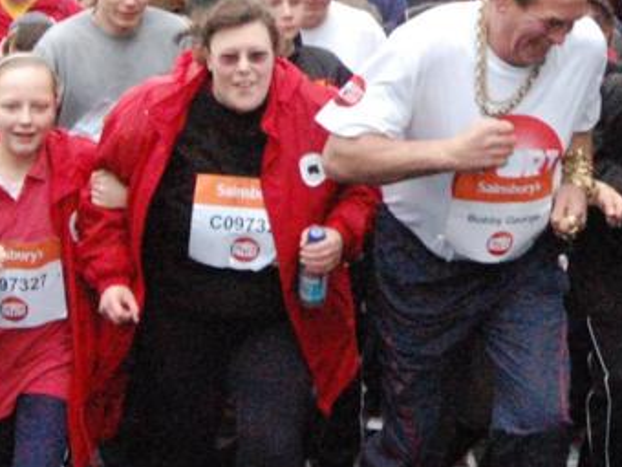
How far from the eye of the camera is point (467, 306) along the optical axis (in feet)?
20.1

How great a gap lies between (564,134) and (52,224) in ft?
5.14

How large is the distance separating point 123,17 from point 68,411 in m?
2.15

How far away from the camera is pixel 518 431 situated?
603 centimetres

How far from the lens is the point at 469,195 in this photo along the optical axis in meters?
5.98

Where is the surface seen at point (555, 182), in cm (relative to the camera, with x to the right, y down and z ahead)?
(71, -15, 612)

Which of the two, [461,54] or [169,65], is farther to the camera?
[169,65]

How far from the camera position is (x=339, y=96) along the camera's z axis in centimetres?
609

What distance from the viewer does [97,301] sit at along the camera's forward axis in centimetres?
641

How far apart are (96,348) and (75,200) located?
0.45 meters

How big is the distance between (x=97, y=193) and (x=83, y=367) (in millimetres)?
562

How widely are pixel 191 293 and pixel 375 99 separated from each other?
0.80 m

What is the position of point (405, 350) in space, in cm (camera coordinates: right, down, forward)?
(27, 34, 617)

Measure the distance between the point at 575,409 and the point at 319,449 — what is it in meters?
0.98

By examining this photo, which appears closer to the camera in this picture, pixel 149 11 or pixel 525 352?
pixel 525 352

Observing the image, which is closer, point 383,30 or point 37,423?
point 37,423

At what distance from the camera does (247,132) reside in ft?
20.1

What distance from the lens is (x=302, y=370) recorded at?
20.4 feet

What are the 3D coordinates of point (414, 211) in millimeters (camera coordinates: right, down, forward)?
(297, -63, 6106)

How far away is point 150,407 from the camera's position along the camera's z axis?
6.36 meters

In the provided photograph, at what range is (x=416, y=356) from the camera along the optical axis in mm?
6164
